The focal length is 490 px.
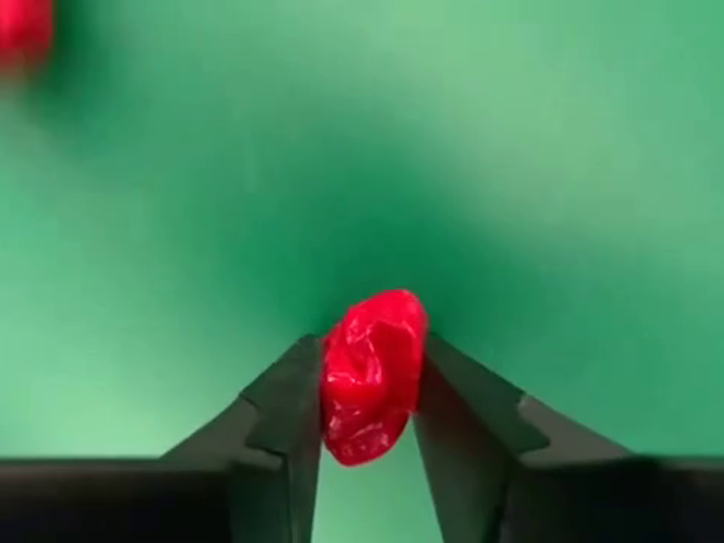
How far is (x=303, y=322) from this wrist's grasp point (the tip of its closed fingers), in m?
0.02

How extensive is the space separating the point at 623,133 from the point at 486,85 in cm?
3.1

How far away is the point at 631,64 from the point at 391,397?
0.08 meters

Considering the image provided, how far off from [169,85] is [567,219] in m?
0.09

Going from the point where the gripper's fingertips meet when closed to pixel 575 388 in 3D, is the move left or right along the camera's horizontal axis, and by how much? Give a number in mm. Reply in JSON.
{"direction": "right", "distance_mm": 49}

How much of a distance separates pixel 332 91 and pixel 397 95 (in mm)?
14

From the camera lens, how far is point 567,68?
0.10m

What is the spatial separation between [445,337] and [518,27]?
0.07m

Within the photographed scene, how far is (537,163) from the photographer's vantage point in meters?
0.11

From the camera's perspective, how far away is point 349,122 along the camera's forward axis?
0.10 meters

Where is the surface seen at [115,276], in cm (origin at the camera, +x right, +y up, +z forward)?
(-6.0, -0.1, 11.4)

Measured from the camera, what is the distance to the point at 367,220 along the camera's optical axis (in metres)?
0.11

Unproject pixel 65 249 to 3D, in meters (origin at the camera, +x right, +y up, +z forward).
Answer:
(-0.072, 0.005, 0.113)

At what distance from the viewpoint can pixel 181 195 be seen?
0.359 feet

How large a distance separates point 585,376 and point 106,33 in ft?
0.44

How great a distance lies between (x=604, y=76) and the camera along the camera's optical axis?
0.340 ft

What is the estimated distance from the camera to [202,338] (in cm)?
11.8

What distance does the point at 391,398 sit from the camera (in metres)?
0.09

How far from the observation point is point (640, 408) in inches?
4.79

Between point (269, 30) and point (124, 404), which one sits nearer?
point (269, 30)

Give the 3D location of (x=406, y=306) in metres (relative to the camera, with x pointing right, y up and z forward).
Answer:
(0.009, -0.007, 0.100)

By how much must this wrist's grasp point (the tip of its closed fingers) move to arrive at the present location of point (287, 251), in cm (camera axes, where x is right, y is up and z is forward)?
(-1.9, 2.3, 0.2)
